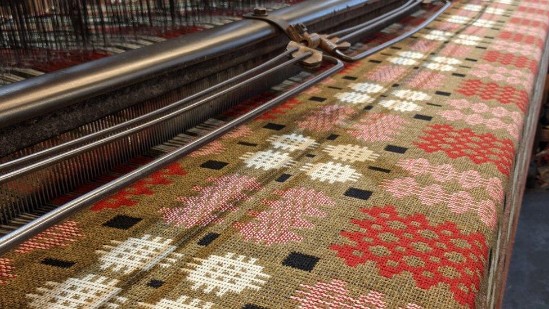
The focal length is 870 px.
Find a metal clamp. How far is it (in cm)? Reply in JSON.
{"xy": [302, 39], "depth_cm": 152.6}
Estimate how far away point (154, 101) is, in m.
1.271
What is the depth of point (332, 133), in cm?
134.7
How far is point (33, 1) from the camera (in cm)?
122.0
